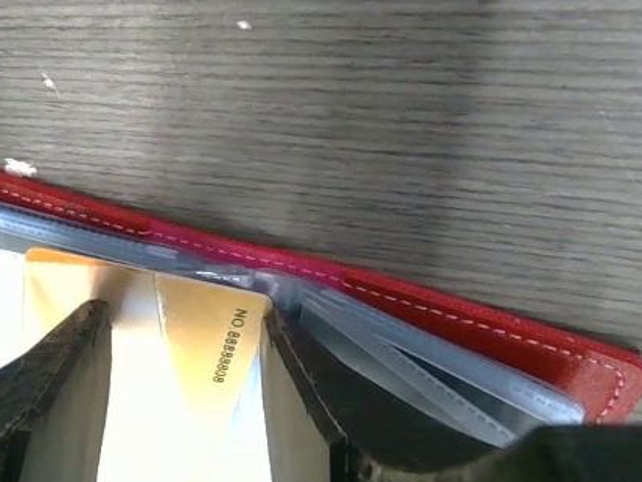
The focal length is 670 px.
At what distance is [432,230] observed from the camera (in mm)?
133

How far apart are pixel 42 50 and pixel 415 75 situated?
2.86 inches

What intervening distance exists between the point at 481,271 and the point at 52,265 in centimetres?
9.2

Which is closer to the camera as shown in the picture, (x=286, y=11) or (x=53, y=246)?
(x=286, y=11)

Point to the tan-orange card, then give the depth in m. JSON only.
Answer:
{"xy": [204, 384], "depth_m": 0.158}

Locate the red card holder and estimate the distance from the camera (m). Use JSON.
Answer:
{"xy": [485, 327], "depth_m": 0.141}

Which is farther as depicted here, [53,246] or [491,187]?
[53,246]

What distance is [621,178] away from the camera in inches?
4.70

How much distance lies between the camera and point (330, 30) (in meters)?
0.115

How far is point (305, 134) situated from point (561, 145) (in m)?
0.043

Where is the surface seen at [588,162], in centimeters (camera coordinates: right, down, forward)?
(4.3, -1.3, 11.9)

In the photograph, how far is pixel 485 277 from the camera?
0.136 meters

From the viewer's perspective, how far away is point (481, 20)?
10.9cm

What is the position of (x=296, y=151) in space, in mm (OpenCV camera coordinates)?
(-5, -17, 129)

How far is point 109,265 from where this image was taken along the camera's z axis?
0.144 m

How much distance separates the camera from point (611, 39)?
0.107 meters

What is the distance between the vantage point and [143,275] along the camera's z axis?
5.70 inches
